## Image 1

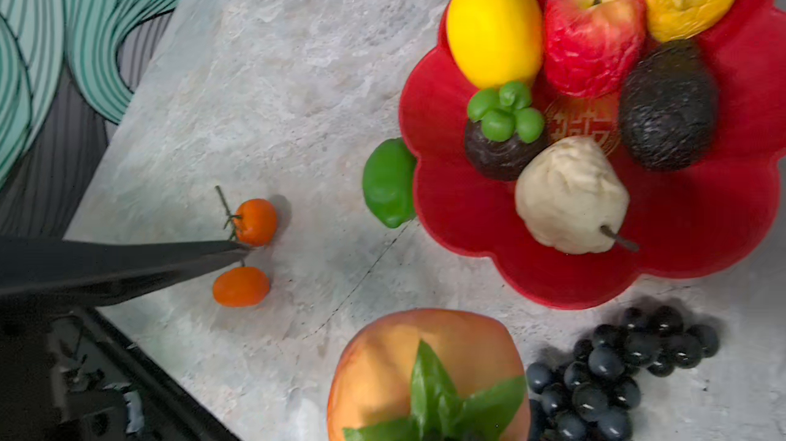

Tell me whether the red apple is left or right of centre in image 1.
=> Right
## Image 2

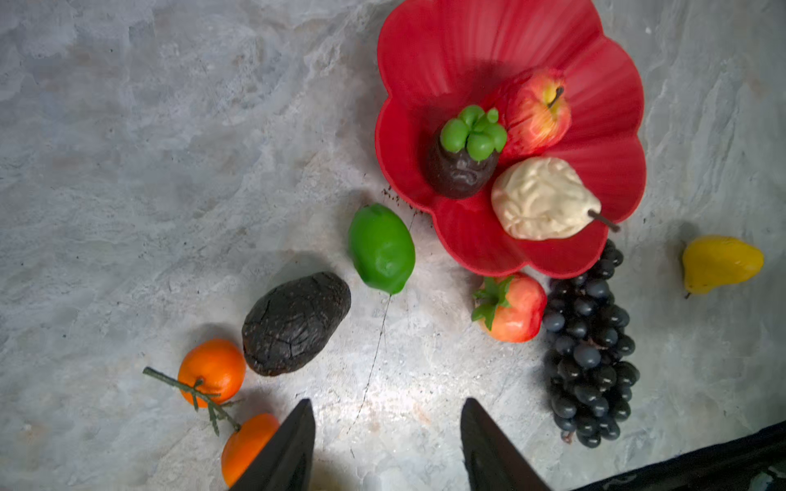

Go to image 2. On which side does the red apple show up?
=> Right
